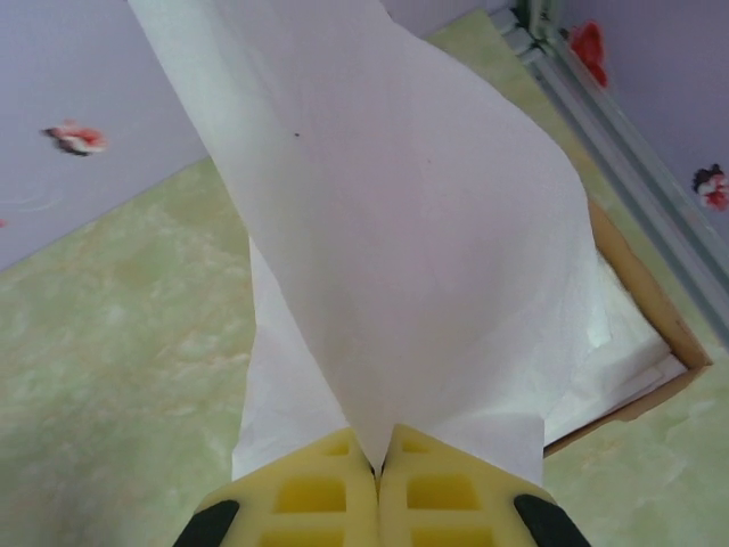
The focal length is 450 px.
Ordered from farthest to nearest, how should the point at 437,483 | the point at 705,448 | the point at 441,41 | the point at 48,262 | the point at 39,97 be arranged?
the point at 48,262 > the point at 441,41 > the point at 39,97 > the point at 705,448 > the point at 437,483

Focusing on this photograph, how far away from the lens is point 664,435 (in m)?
0.310

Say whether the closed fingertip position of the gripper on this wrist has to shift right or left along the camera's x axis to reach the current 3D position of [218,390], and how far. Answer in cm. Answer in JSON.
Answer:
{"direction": "left", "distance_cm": 13.6}

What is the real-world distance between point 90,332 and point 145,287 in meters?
0.073

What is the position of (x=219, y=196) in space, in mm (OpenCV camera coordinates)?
(-151, -79, 451)

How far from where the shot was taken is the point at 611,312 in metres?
0.316

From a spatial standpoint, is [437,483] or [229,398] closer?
[437,483]

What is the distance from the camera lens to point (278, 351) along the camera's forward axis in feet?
0.441

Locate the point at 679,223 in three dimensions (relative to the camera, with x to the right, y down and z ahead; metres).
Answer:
(0.261, -0.042, 0.367)

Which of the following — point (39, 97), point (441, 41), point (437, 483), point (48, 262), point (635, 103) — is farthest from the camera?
point (48, 262)

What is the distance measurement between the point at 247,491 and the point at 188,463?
375 millimetres

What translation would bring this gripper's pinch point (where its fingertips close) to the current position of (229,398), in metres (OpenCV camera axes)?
(-0.125, 0.074, 0.301)

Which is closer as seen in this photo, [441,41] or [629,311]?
[629,311]

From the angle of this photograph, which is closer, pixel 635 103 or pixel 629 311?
pixel 629 311

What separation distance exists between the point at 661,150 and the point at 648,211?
5.9cm

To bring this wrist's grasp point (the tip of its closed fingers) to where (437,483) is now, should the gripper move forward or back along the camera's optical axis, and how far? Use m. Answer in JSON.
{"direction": "back", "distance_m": 0.022}

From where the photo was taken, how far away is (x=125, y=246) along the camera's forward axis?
46.3cm

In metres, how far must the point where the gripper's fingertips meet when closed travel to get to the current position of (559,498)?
0.289

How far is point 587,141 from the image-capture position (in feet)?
1.324

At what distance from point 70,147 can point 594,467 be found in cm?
50.3

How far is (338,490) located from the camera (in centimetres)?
7.0

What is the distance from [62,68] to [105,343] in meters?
0.250

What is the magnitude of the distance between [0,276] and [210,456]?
1.100ft

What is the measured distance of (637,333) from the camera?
30.9 cm

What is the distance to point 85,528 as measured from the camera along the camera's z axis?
39.4 centimetres

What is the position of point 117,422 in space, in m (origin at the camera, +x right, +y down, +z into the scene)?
(-0.235, 0.139, 0.413)

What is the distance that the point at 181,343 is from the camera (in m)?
0.418
